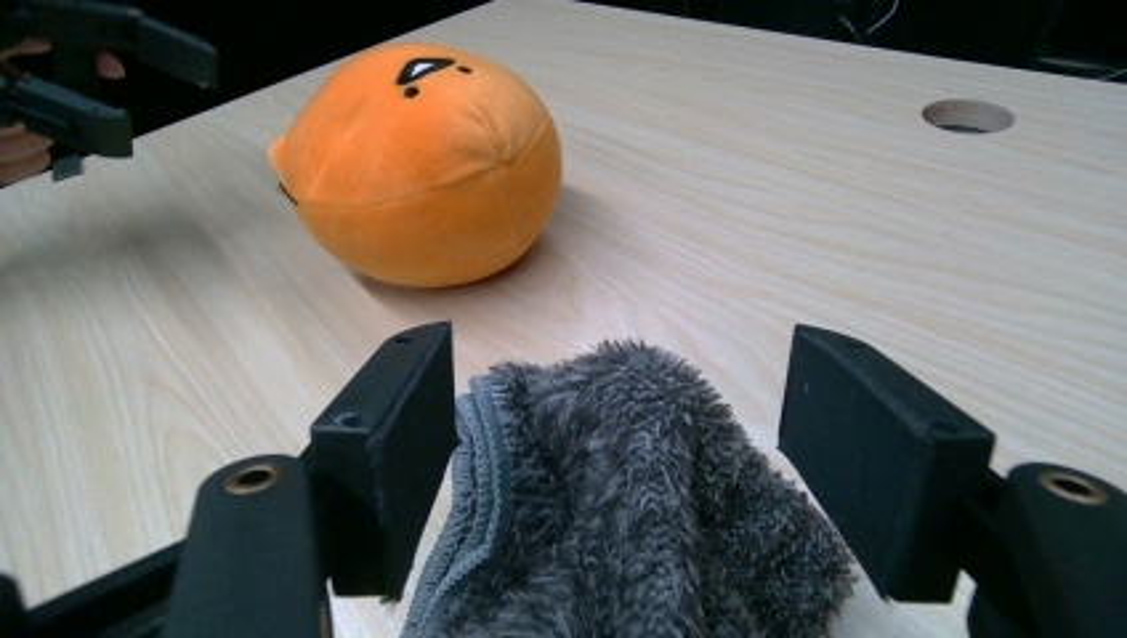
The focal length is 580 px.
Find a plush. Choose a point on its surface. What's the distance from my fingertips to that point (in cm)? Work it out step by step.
Where the fingertips would meet: pixel (608, 363), depth ≈ 11.2 cm
Plush: pixel (415, 155), depth ≈ 23.0 cm
Forward = object depth − fingertip depth = 23.0 − 11.2 = 11.8 cm
Right of the fingertips ≈ -6.7 cm
Down from the fingertips ≈ -7.4 cm
Distance = √(forward² + right² + down²) = √(11.8² + (-6.7)² + (-7.4)²) = 15.5 cm
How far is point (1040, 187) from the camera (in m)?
0.282
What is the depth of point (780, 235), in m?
0.284
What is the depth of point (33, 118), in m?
0.246
